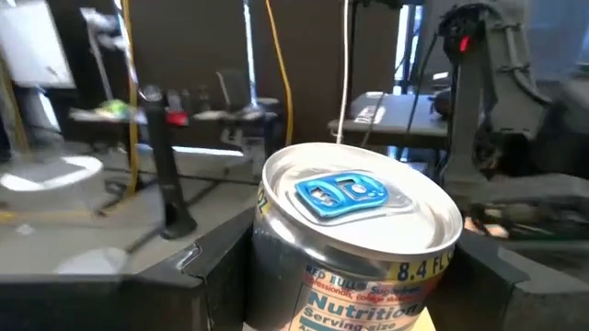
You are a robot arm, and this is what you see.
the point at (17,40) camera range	9 feet
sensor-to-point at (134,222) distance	7 feet
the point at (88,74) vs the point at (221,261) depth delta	9 feet
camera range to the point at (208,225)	7 feet
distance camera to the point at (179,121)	7 feet
